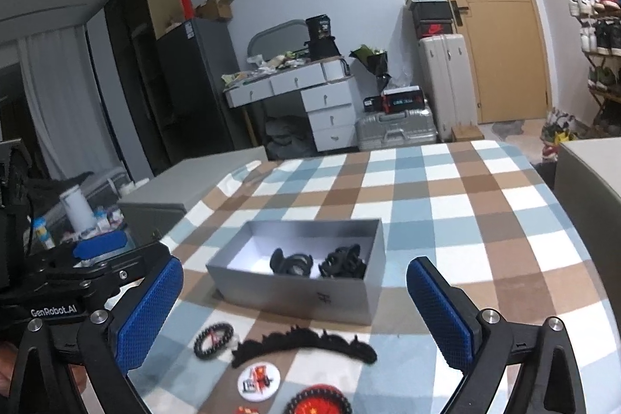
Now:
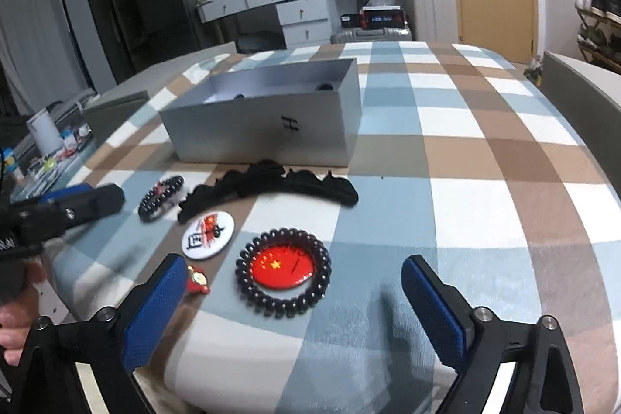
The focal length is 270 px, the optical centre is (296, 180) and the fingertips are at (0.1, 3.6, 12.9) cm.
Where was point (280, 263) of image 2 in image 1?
[316, 410]
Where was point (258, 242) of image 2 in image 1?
[300, 396]
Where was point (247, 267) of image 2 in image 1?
[292, 413]
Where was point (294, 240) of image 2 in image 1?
[327, 396]
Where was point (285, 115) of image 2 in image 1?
[320, 292]
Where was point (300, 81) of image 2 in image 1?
[331, 235]
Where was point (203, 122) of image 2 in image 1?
[248, 283]
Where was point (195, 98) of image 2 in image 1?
[236, 244]
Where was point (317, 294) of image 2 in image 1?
out of view
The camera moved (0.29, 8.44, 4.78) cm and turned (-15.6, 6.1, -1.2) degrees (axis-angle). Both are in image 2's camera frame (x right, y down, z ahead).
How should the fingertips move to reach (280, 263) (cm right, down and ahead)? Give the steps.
Same point in image 1: (316, 410)
Lens distortion: too large to triangulate
Estimated depth ≈ 14.6 cm
Right of the camera ≈ -0.9 cm
Down from the camera ≈ 4.7 cm
From the fingertips = (right, down, depth) − fingertips = (-0.9, 4.7, 14.6) − (0.1, 3.6, 12.9) = (-1.0, 1.1, 1.7) cm
Between the fingers? maybe
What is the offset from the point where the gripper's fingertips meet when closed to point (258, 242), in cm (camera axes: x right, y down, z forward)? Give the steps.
Same point in image 1: (300, 396)
Lens distortion: too large to triangulate
Estimated depth ≈ 15.3 cm
Right of the camera = (x − centre x) × depth ÷ focal length = (258 − 296) × 15.3 ÷ 270 = -2.2 cm
Down from the camera = (y − centre y) × depth ÷ focal length = (242 − 180) × 15.3 ÷ 270 = 3.5 cm
From the fingertips = (right, down, depth) − fingertips = (-2.2, 3.5, 15.3) − (0.1, 3.6, 12.9) = (-2.3, -0.1, 2.4) cm
Between the fingers? no
